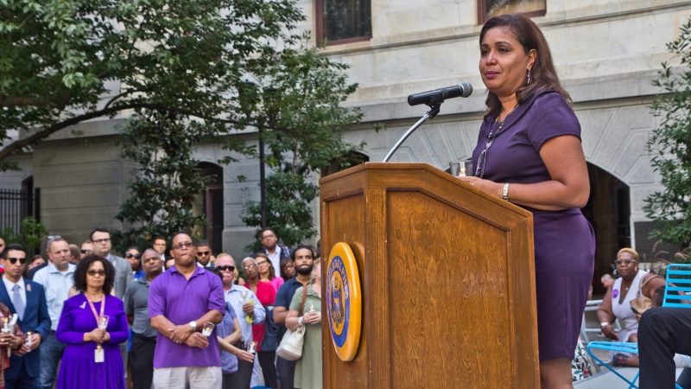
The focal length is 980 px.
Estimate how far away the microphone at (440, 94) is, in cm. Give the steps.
Opposite edges: (408, 103), (473, 88)
Real span parallel to the image plane: about 30.1 cm
Span in pixels = sqrt((473 - 408)^2 + (103 - 88)^2) = 67 px
Depth = focal length * real span / span in pixels = 980 * 30.1 / 67 = 440.3 cm
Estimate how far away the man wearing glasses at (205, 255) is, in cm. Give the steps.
Opposite edges: (201, 240), (206, 267)
Real span parallel to the image plane: about 35.5 cm
Span in pixels = sqrt((206 - 201)^2 + (267 - 240)^2) = 27 px
Depth = focal length * real span / span in pixels = 980 * 35.5 / 27 = 1288.5 cm
